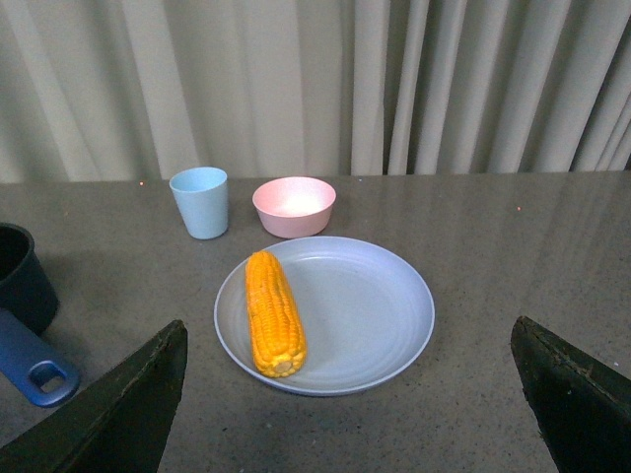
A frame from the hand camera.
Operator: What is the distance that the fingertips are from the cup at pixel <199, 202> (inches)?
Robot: 17.3 in
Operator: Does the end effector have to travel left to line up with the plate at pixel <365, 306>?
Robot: No
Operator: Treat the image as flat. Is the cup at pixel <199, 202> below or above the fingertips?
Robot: Above
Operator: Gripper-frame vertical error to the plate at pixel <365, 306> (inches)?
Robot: Down by 8.0 in
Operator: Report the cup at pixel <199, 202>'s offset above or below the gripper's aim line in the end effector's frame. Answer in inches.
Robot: Down by 5.5 in
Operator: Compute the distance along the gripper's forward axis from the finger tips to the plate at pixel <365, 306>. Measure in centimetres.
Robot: 25.5 cm
